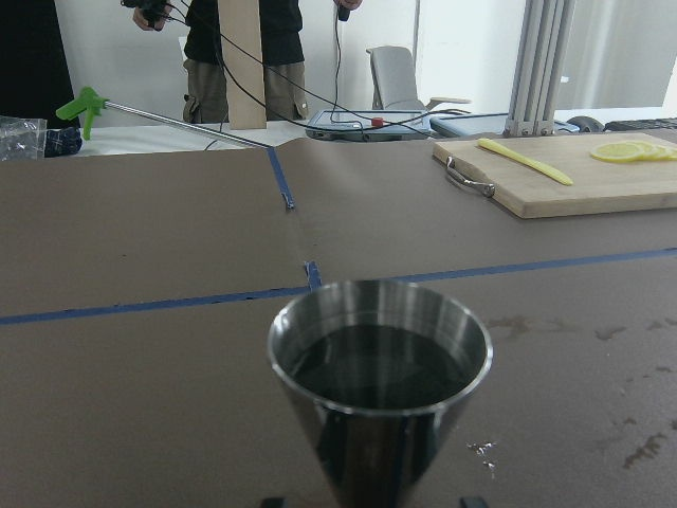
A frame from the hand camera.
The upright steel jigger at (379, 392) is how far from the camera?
137 mm
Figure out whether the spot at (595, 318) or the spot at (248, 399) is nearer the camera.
The spot at (248, 399)
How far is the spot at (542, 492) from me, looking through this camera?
207 mm
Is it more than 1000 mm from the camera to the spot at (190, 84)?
Yep
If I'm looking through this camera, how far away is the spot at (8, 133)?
878 mm
